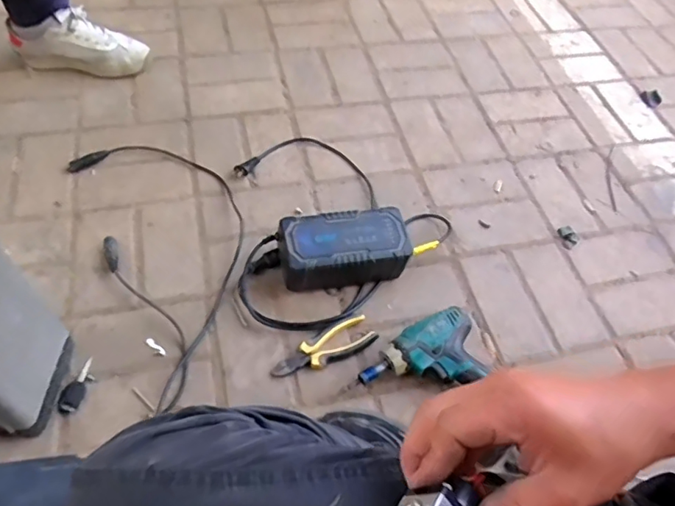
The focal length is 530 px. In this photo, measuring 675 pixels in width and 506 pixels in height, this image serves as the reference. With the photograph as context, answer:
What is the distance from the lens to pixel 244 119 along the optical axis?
3.332 ft

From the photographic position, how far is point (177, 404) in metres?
0.70

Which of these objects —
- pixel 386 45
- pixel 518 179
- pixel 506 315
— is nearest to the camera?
pixel 506 315

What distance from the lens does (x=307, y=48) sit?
111.3 centimetres

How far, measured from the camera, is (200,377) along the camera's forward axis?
724 millimetres

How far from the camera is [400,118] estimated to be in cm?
103.7

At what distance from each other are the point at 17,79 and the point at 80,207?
13.55 inches

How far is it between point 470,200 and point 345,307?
12.60 inches

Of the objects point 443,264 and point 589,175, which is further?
point 589,175

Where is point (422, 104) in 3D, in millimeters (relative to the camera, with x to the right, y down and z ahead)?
(173, -305, 1075)

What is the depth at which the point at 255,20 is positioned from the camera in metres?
1.19

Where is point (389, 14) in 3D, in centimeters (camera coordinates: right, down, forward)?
(12.3, -56.4, 123.7)

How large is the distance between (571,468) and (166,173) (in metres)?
0.82

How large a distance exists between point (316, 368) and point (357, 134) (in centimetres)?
48.8

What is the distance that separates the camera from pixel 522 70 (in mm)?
1154

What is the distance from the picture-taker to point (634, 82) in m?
1.19

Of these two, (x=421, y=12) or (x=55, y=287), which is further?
(x=421, y=12)

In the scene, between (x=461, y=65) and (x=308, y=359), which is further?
(x=461, y=65)

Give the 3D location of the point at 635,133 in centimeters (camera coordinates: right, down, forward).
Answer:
(62.1, -24.9, 109.2)

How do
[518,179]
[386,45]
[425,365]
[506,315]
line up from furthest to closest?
[386,45] > [518,179] > [506,315] > [425,365]

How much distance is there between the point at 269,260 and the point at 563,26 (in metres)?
0.97

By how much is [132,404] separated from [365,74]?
2.595ft

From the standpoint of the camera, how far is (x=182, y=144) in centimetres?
96.9
